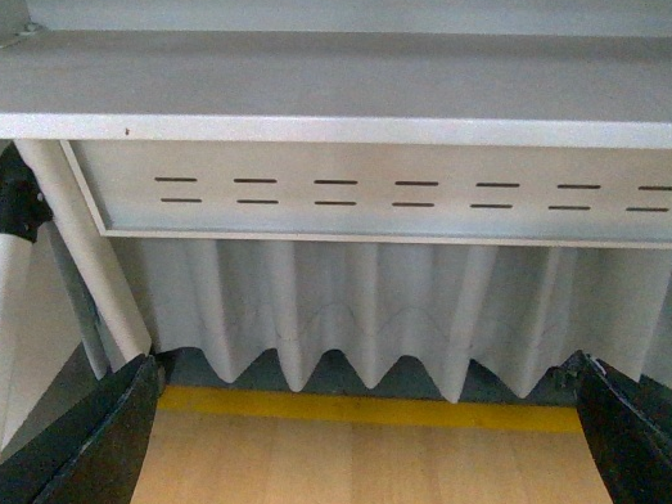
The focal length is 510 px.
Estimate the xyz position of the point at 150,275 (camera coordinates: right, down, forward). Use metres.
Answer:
(-0.263, 0.034, 0.716)

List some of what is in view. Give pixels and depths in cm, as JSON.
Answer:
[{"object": "wooden floor", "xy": [350, 476], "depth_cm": 70.6}]

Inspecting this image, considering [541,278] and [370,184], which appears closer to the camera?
[370,184]

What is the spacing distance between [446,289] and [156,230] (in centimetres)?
38.9

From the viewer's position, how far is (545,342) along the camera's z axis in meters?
0.780

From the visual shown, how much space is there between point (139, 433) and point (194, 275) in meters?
0.626

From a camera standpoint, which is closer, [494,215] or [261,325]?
[494,215]

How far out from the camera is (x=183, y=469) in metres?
0.699

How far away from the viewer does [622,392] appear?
87mm

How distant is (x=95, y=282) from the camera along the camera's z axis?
23.13 inches

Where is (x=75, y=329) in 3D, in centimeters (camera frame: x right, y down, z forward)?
(-36.7, 10.9, 70.1)

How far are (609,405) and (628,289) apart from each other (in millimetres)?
695

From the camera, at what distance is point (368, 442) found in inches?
29.50

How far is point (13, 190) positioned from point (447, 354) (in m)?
0.588

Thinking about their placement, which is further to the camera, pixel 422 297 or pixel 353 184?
pixel 422 297

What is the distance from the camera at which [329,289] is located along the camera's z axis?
0.761 m

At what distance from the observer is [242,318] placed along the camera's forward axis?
2.529 ft

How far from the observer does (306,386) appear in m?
0.825
